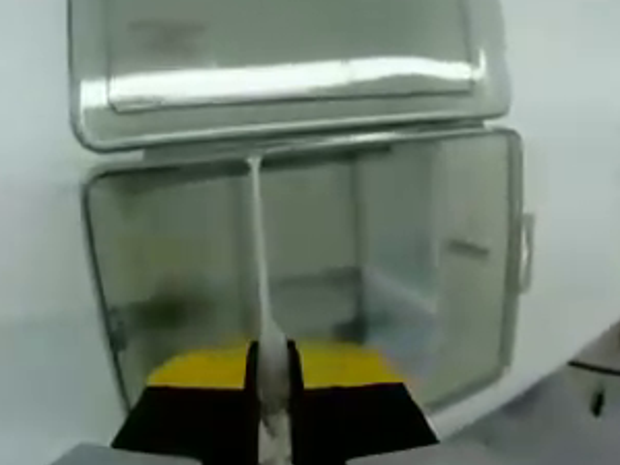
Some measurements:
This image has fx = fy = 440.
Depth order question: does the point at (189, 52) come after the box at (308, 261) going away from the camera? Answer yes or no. No.
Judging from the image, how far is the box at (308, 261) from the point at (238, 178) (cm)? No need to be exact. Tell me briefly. About 5 centimeters.
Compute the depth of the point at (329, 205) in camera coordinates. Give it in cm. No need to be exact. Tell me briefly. About 19 centimeters from the camera.
